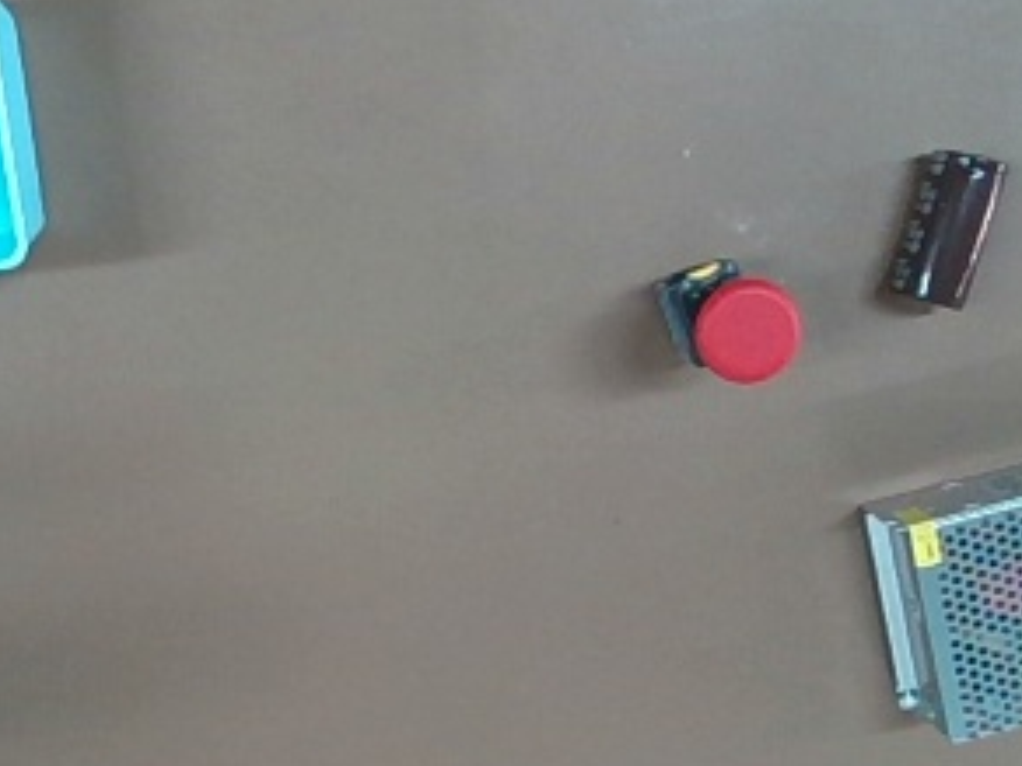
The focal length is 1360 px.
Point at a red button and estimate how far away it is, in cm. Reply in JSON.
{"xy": [750, 320], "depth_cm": 50.0}
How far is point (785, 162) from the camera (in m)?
0.56
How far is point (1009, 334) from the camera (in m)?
0.58
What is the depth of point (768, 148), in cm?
56.3
